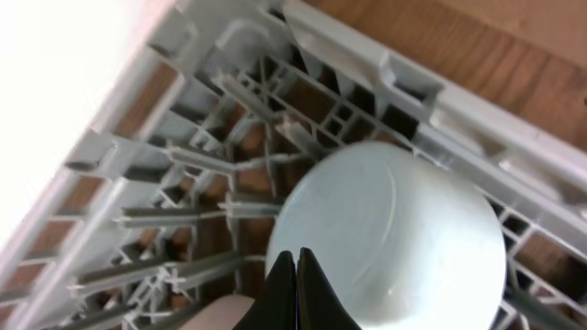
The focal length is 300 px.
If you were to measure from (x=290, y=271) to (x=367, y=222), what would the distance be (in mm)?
60

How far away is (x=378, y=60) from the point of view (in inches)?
5.79

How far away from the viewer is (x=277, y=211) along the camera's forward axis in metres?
0.226

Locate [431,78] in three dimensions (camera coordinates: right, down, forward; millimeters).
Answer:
(63, -39, 137)

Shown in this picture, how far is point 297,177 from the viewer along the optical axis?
0.241m

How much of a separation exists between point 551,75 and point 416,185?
0.163 metres

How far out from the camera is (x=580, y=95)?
0.201 metres

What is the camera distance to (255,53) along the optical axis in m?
0.257

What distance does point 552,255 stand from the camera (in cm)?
19.3

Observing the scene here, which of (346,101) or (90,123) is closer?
(90,123)

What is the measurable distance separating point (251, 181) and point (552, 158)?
0.196 meters

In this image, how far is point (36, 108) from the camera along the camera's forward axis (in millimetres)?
252

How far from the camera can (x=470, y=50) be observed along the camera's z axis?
22.4cm

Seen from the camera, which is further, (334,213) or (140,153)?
(140,153)

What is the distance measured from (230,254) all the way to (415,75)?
174mm

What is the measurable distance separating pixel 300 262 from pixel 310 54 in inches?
6.44

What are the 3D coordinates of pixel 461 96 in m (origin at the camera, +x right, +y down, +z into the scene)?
(0.073, -0.030, 0.131)

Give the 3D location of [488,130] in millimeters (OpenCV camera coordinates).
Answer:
(83, -15, 129)

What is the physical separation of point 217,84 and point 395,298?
148 mm

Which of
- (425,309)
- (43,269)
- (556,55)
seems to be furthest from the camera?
(43,269)

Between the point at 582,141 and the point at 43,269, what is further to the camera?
the point at 43,269

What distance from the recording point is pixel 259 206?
7.47 inches

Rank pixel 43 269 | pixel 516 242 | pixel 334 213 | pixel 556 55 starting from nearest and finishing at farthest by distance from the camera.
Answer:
pixel 334 213, pixel 516 242, pixel 556 55, pixel 43 269
